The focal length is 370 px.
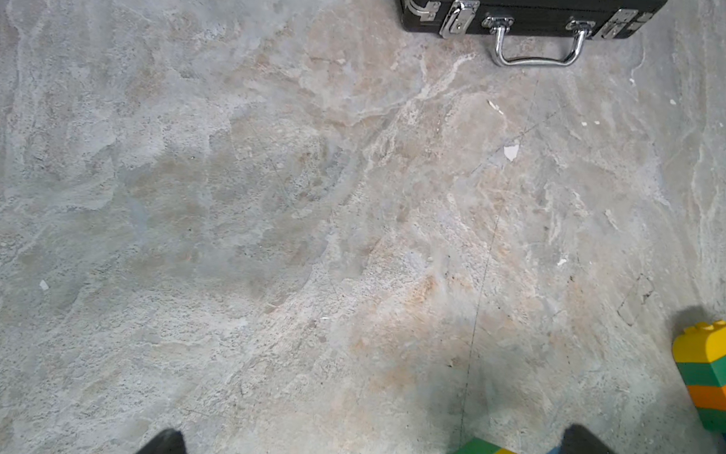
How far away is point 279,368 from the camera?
0.279 metres

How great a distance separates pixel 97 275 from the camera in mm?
274

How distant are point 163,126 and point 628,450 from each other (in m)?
0.466

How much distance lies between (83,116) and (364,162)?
228 mm

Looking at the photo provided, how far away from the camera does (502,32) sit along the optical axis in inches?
15.08

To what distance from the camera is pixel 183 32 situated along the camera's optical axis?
34.4 centimetres

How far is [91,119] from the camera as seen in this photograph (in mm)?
306

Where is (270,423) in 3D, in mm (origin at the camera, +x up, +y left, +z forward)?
(-130, 65, 268)

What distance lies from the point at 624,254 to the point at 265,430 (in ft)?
1.186

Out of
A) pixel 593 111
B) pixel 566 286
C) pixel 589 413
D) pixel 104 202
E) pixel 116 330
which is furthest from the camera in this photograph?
pixel 593 111

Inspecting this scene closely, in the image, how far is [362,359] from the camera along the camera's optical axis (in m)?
0.292

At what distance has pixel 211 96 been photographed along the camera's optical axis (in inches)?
13.04

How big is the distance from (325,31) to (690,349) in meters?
0.442

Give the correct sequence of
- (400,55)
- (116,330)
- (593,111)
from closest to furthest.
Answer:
(116,330) → (400,55) → (593,111)

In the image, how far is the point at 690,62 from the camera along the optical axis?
47.6 cm

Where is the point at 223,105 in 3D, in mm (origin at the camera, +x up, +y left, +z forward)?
(99, 121, 331)

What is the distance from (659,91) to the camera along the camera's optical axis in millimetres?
448

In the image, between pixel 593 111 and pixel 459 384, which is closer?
pixel 459 384

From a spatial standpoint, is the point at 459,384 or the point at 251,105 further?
the point at 251,105

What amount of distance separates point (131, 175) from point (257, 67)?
0.139 m

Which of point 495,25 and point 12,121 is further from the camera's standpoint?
point 495,25

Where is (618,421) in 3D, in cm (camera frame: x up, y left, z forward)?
(-15.7, -22.1, 31.7)

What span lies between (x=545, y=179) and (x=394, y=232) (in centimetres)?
17.2
